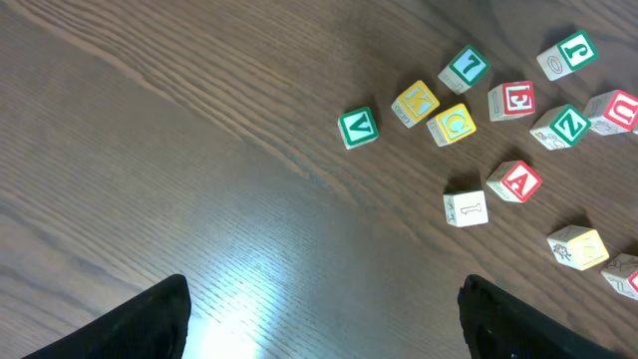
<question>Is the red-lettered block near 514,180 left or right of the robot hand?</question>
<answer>right</answer>
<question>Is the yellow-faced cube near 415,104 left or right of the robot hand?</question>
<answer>right</answer>
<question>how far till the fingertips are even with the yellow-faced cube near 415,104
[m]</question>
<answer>about 0.232 m</answer>
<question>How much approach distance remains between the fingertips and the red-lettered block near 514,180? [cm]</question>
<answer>about 19.8 cm</answer>
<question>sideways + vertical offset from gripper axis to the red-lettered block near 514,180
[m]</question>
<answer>right: 0.180 m and down: 0.061 m</answer>
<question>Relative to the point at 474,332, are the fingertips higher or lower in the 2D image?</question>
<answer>higher</answer>
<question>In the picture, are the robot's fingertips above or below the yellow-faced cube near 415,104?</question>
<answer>below</answer>
